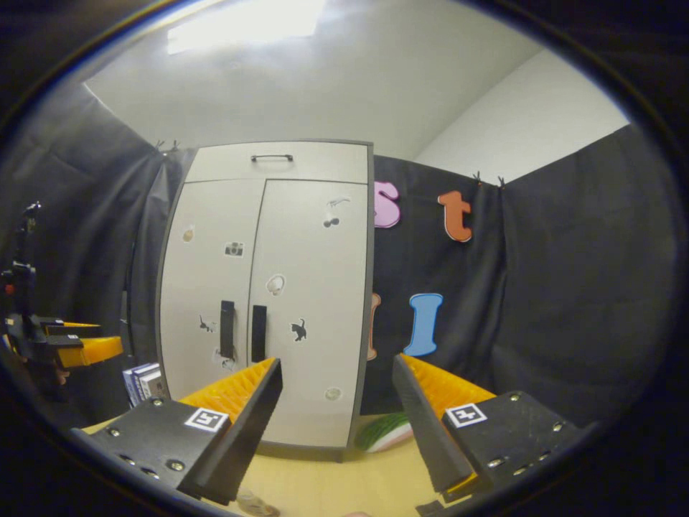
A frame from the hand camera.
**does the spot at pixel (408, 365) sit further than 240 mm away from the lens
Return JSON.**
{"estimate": false}

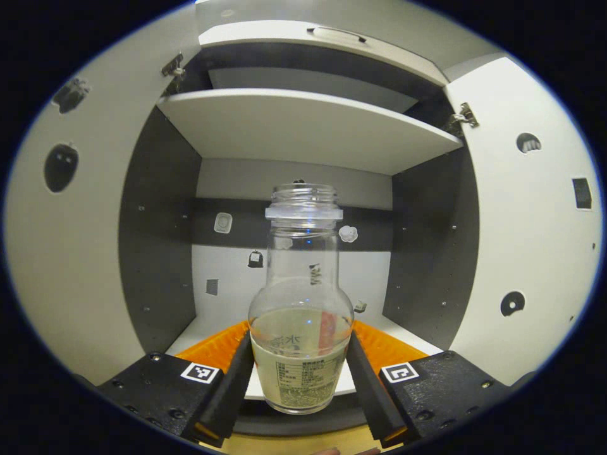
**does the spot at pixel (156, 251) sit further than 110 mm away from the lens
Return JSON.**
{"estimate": true}

